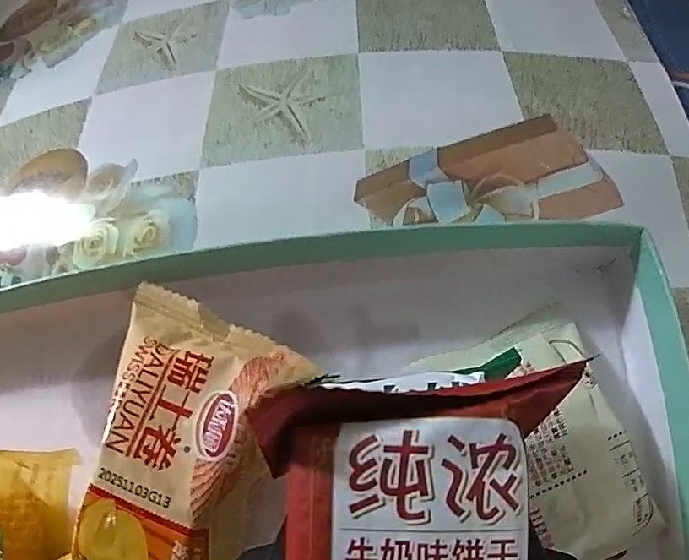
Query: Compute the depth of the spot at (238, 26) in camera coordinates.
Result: Around 0.240 m.
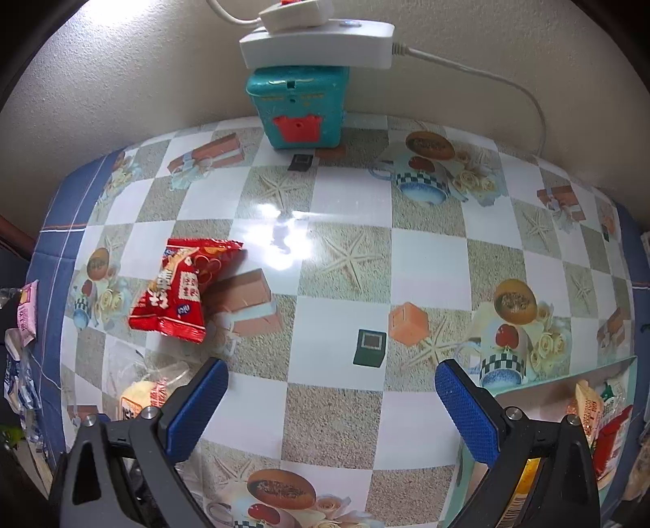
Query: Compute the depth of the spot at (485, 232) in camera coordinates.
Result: Around 0.186 m.
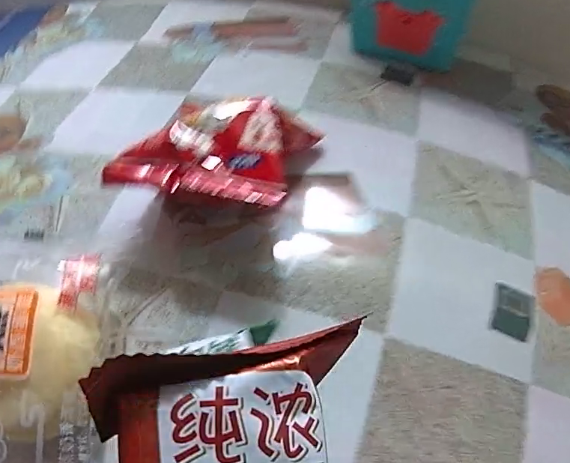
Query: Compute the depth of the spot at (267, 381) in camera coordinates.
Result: Around 0.080 m.
